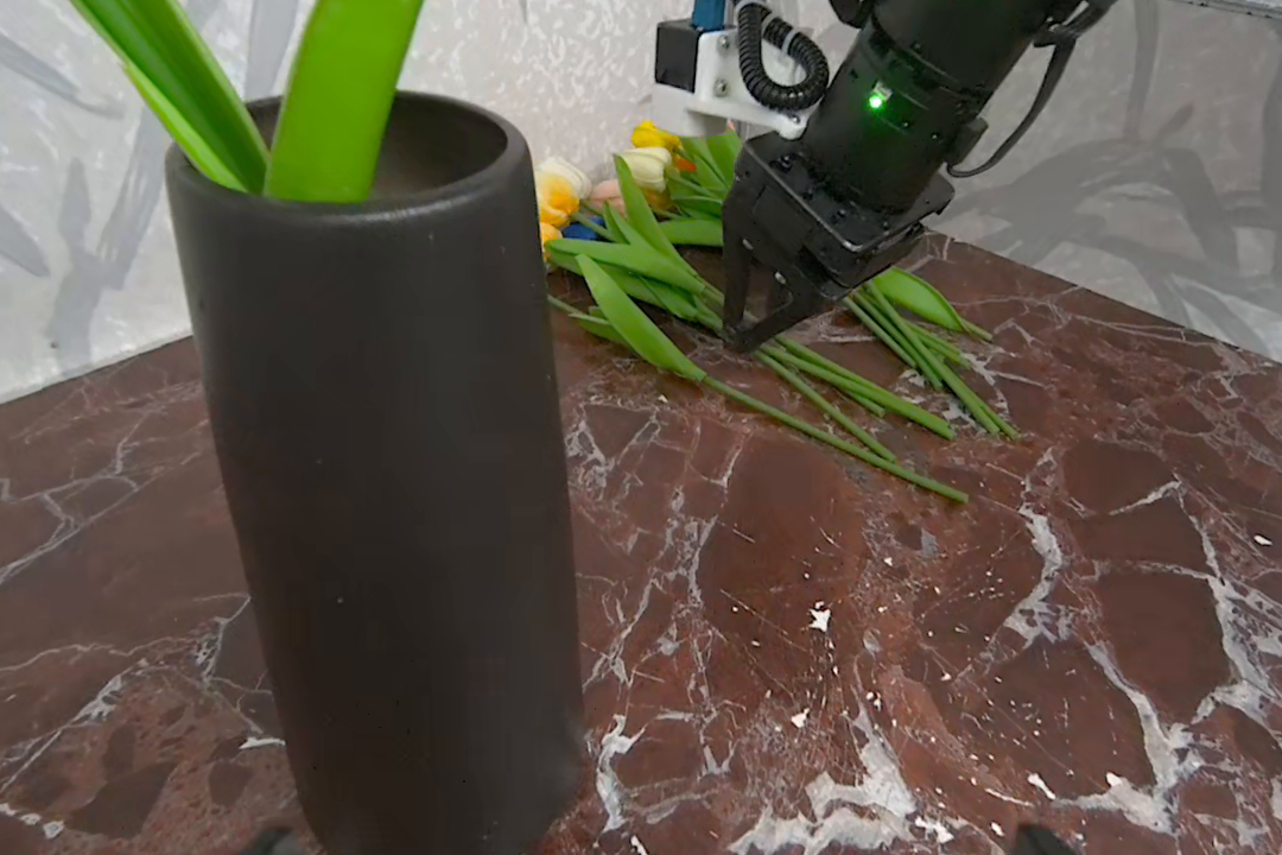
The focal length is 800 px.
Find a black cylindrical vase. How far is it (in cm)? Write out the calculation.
Pixel: (381, 510)
Edge pixels: (233, 524), (567, 464)
Size in pixels = sqrt((567 - 233)**2 + (524 - 464)**2) = 339 px
True size ~ 7.9 cm
Distance from the camera = focal length * true size / size in pixels = 800 * 7.9 / 339 = 18.6 cm
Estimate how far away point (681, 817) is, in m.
0.283
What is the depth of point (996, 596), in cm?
36.9
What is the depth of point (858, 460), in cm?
44.0
